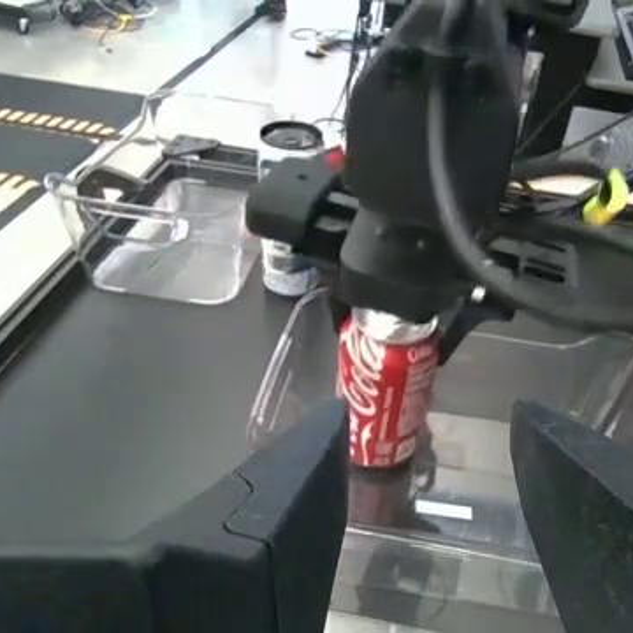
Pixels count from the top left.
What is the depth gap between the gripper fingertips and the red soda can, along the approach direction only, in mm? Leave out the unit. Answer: 230
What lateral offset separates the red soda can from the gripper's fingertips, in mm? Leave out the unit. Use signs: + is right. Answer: -14
